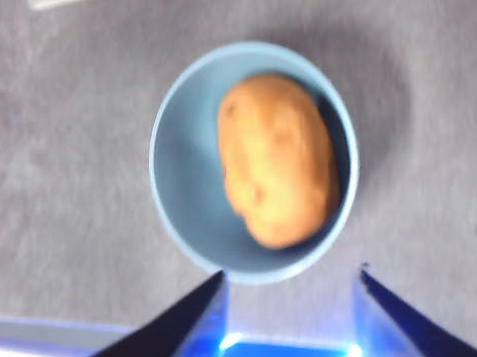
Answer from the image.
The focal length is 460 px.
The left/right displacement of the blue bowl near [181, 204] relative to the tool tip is 65 millimetres left.
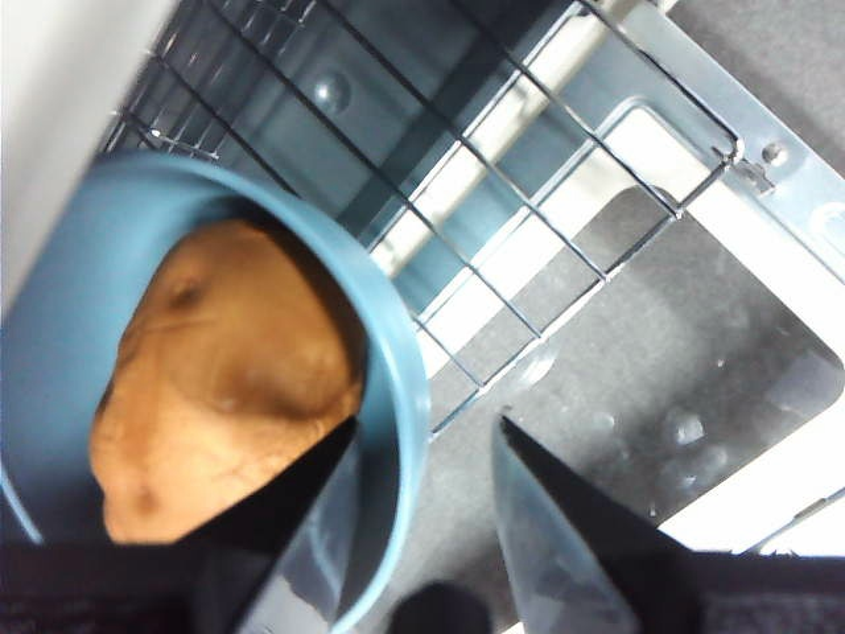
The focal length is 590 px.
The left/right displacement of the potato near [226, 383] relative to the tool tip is 45 millimetres left.
